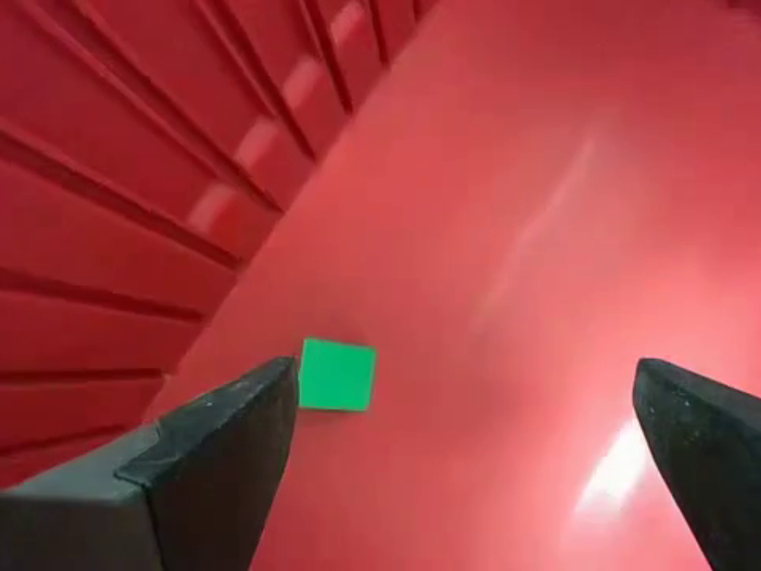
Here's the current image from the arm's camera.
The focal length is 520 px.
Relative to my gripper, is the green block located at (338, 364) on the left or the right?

Left

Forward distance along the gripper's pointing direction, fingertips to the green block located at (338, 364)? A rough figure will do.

12 cm

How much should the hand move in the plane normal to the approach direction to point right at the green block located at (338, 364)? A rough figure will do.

Left 5 cm and down 6 cm

